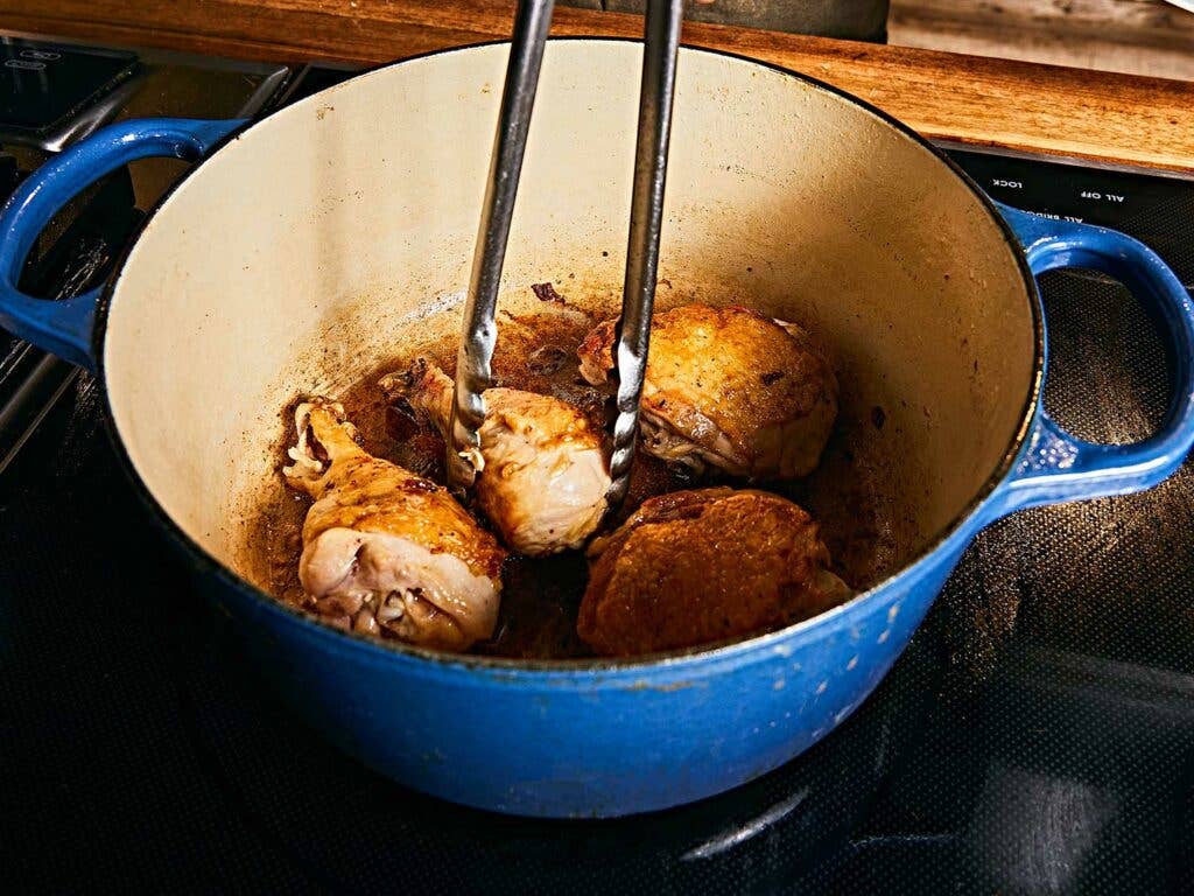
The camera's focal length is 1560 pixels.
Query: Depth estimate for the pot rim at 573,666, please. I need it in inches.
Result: 17 inches
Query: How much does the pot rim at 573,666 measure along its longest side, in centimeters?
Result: 25 centimeters
